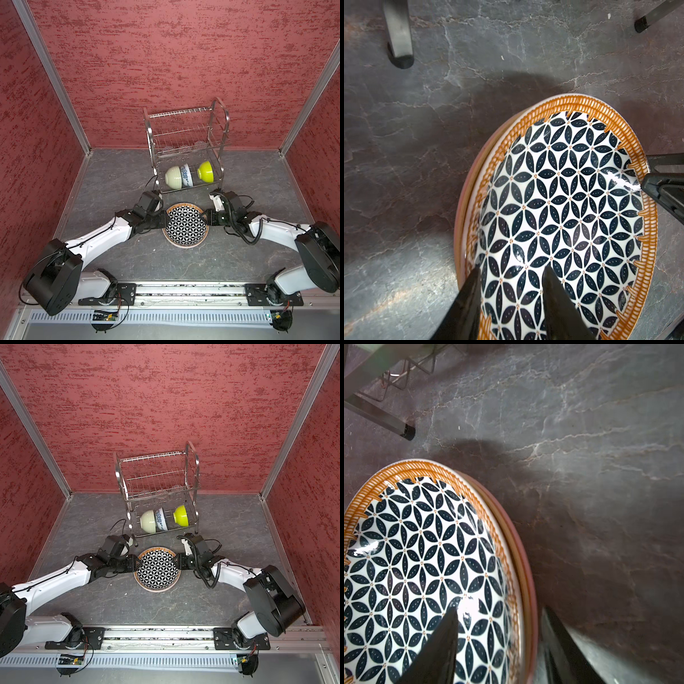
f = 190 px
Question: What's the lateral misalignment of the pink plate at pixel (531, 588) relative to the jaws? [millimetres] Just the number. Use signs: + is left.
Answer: -21

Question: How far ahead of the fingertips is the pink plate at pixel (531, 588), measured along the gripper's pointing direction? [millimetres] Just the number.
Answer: 14

